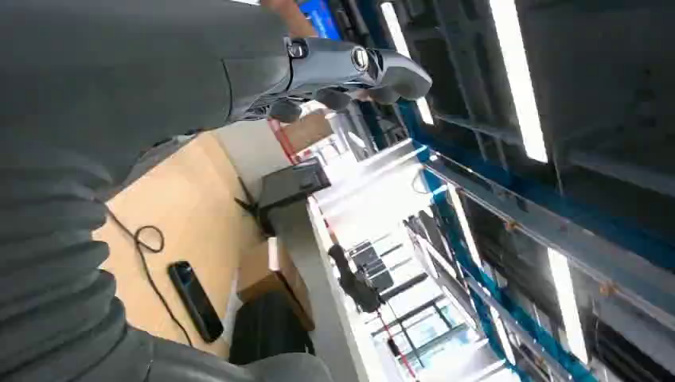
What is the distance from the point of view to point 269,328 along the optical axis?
65.7 cm

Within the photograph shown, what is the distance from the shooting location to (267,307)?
2.357ft

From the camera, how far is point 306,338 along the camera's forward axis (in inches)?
30.91

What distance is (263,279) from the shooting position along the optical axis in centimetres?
81.9

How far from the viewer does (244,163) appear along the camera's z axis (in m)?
1.538

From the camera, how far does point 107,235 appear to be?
466 mm

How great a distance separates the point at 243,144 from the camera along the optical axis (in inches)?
60.00

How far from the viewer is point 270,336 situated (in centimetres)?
63.8

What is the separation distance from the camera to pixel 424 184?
3.454m
